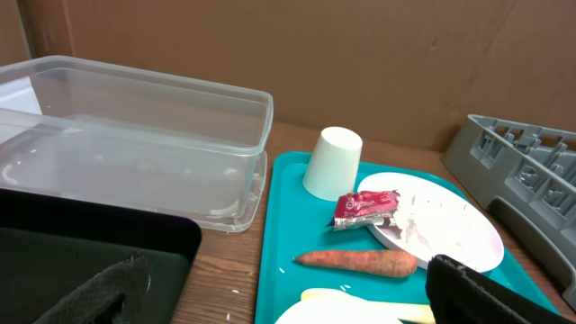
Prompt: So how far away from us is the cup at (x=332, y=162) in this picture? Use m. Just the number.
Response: 0.380

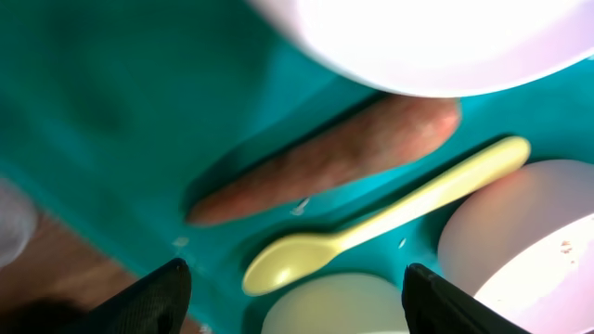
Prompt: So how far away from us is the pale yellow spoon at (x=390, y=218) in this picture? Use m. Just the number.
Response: 0.152

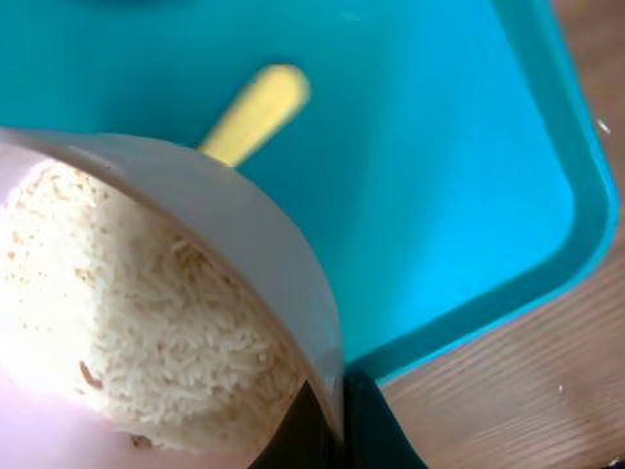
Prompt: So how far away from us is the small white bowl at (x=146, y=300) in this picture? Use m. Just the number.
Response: 0.103

